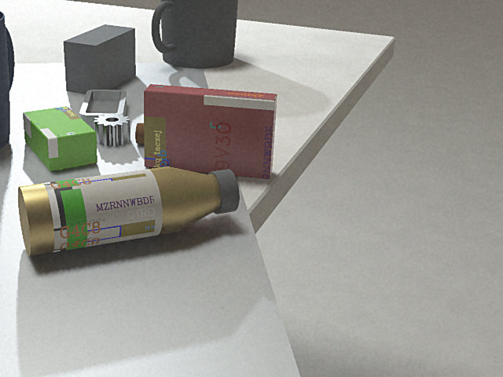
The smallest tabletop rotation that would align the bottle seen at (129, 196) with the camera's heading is 64 deg.
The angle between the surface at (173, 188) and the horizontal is 45 deg.
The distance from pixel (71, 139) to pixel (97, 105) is 14 centimeters.
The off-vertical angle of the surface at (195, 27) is 2 deg.
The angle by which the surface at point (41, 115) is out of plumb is 90 deg.
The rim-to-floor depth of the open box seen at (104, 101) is 1 centimeter.
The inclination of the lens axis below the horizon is 25 deg.
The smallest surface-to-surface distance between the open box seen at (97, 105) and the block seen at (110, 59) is 2 centimeters.
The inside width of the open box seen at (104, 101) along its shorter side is 3 centimeters.
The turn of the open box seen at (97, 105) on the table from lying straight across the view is 85 deg.
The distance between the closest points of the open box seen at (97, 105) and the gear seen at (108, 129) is 1 centimeter.
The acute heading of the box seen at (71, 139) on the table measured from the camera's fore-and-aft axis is 33 deg.
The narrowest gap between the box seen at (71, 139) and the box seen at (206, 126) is 4 centimeters.
